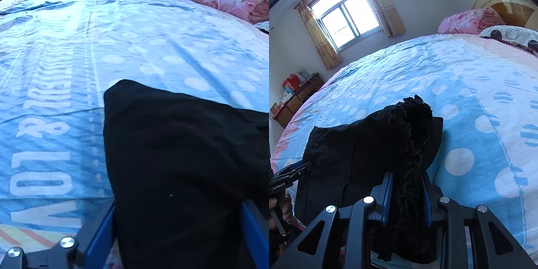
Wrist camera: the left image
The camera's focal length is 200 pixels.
Seen from the camera, the spot at 30,38 lies at a depth of 313 millimetres.
The distance from the spot at 181,186 to the spot at 135,167 is 27 millimetres.
Measured from the camera, the spot at 209,168 is 100 millimetres away.
The spot at 181,129 has a depth from the camera of 114 millimetres.
